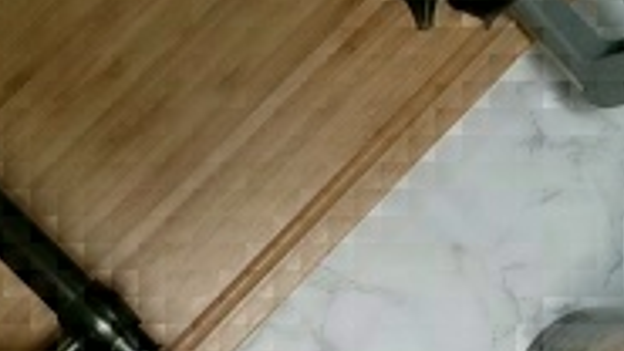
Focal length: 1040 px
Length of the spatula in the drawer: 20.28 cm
Distance of the spot at pixel 237,268 from the lens, in cm?

Roughly 50.9 centimetres.

Camera distance of the cutting board at 160,28, in cm?

Roughly 51.4 centimetres.

Kindly provide the distance between the cutting board at 160,28 and the marble counter at 460,268. Measure in cm.

Roughly 19.5 centimetres.

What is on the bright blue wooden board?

The wooden board is brown, not blue.

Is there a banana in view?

No, there's no banana in view.

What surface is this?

It's a white marble-look surface with grey veins.

Which object has the greater depth, the spot at pixel 69,349 or the marble counter at 460,268?

The marble counter at 460,268.

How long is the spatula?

20.28 cm

